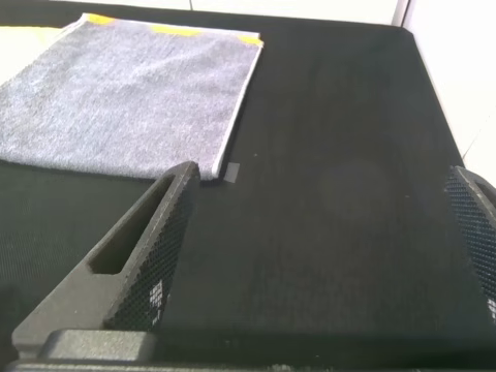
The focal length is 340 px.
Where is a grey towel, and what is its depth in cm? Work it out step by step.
Position in the image: (118, 107)
Edges: (5, 83), (237, 111)
Size in pixels = √((237 − 5)² + (111 − 83)²) = 234 px
Actual size ≈ 32.8 cm
Depth = focal length × actual size / size in pixels = 340 × 32.8 / 234 = 47.7 cm
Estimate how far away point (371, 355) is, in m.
0.276
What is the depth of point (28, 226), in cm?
33.3
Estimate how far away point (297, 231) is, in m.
0.348
